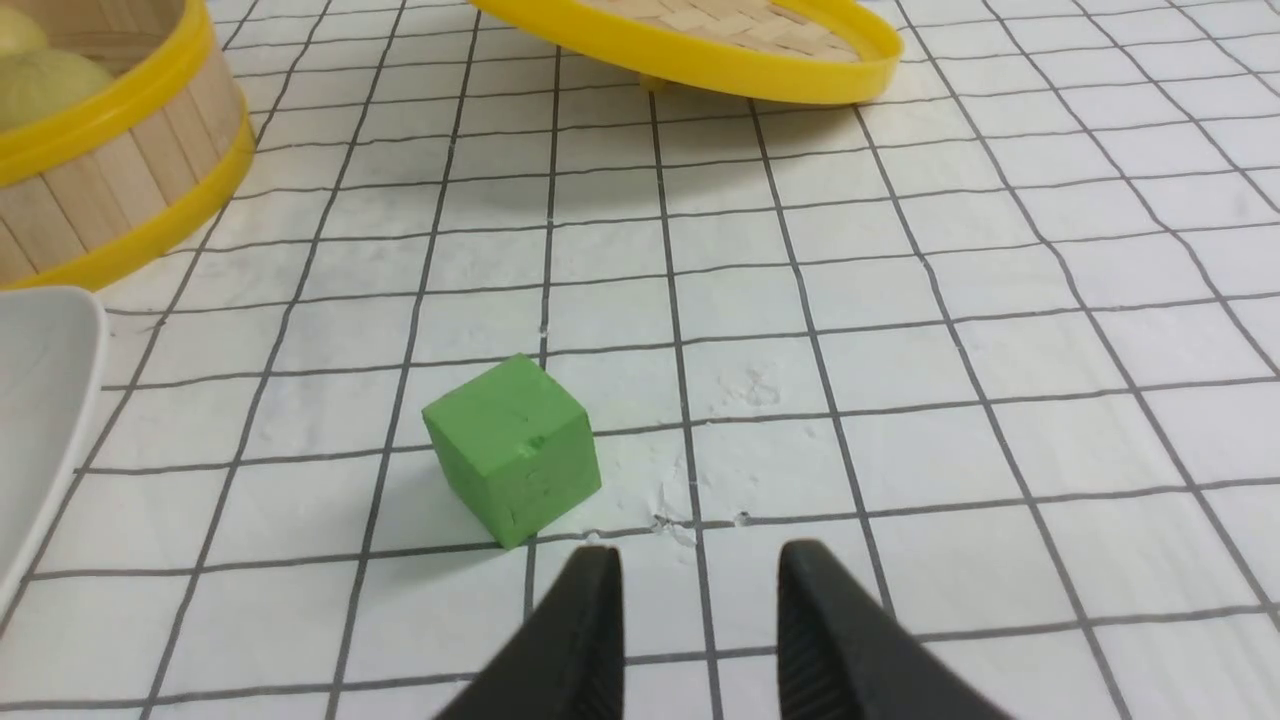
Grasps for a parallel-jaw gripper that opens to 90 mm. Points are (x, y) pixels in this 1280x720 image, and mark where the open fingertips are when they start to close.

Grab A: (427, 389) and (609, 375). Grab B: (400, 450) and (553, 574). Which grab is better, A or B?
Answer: B

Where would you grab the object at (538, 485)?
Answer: [[435, 528], [595, 425]]

